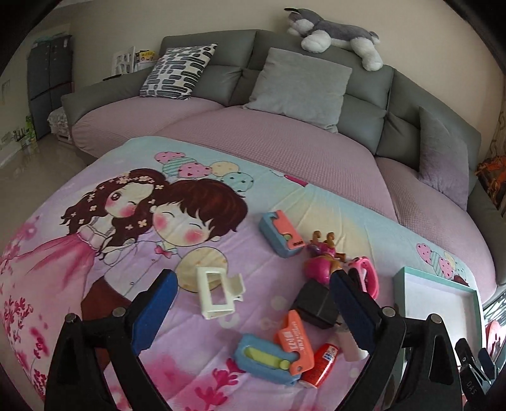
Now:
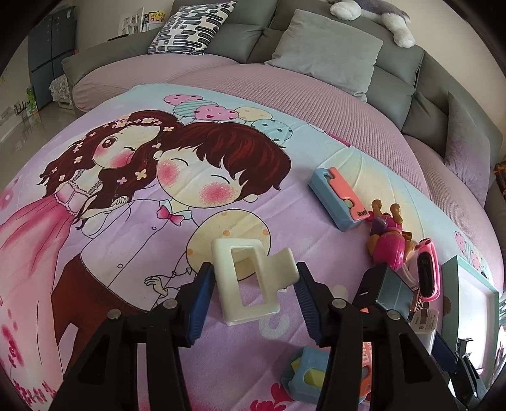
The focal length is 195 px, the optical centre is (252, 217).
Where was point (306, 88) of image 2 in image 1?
[277, 131]
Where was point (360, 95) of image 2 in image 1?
[330, 127]
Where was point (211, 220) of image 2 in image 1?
[190, 254]
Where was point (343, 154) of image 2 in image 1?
[296, 194]
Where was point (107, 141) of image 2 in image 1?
[115, 195]
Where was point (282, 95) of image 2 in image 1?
[253, 142]
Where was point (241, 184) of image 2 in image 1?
[209, 229]
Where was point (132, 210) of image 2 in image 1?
[138, 248]
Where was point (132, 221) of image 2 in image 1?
[138, 255]
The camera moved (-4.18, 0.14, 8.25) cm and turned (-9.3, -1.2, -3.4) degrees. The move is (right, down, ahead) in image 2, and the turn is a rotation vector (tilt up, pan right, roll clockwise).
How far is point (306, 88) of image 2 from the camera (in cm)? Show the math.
Same point in image 1: (277, 131)
Lens distortion: too large to triangulate
Estimated depth ≈ 44.1 cm
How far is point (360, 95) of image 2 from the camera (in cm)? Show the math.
Same point in image 1: (330, 127)
Lens distortion: too large to triangulate
Estimated depth ≈ 52.9 cm
